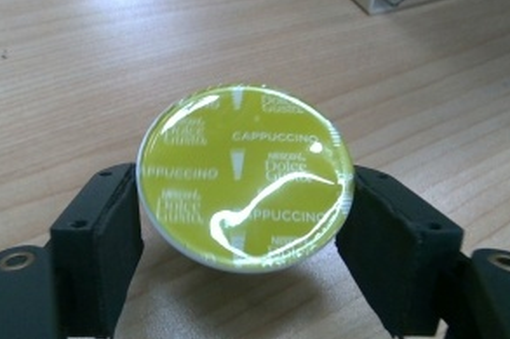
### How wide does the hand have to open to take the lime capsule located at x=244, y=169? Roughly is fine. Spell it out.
forty-nine millimetres

